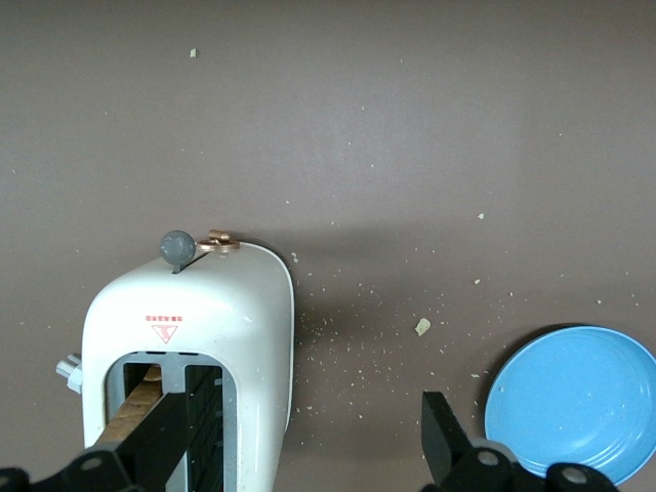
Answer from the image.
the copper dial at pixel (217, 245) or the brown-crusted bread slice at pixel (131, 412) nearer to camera brown-crusted bread slice
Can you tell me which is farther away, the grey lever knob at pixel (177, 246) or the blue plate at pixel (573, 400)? blue plate
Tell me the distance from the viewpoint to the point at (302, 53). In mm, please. 386
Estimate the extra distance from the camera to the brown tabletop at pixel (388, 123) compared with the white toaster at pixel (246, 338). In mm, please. 135
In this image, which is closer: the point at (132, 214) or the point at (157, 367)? point at (157, 367)
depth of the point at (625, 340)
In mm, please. 416
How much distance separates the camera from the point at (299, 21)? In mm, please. 381
